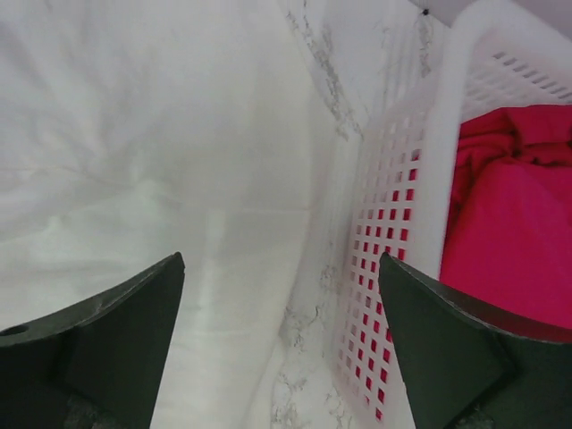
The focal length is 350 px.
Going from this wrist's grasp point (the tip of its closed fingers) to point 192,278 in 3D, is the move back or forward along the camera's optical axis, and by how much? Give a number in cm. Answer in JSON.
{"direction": "forward", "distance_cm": 5.8}

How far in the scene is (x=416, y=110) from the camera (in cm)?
19.0

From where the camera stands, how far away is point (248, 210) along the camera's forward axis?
0.22 metres

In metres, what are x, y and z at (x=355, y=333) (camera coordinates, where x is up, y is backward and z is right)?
(-0.076, -0.223, 0.045)

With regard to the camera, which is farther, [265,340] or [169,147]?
[265,340]

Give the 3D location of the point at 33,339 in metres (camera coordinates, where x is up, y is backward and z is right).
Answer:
(-0.024, -0.066, -0.048)

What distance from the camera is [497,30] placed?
0.537 feet

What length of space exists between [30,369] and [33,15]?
18.2cm

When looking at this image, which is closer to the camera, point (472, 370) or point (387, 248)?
point (472, 370)

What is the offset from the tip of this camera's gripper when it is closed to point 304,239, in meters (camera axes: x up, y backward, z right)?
(0.004, -0.083, 0.015)

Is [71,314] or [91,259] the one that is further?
[91,259]

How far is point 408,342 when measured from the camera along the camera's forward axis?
0.11 metres

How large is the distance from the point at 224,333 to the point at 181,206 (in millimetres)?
83

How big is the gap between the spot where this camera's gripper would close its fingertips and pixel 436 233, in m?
0.07

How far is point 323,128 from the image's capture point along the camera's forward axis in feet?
0.80

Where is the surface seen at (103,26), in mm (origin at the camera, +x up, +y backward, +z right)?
(99, -181, -95)

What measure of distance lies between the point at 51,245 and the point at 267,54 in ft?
0.55

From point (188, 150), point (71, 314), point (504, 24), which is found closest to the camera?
point (71, 314)

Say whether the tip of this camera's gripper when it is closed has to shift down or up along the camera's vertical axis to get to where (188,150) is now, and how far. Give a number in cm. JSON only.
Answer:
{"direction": "up", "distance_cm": 5.8}

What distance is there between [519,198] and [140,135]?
0.26 metres

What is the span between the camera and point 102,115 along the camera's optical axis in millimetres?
183

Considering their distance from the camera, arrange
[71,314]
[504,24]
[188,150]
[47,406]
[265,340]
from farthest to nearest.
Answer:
[265,340], [188,150], [504,24], [71,314], [47,406]

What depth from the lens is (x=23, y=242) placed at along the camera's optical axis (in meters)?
0.17

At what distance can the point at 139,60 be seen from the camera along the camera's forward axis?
19.0cm

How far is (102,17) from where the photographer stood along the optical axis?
0.593ft

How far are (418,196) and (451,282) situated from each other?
0.454 feet

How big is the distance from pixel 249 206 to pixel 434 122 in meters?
0.12
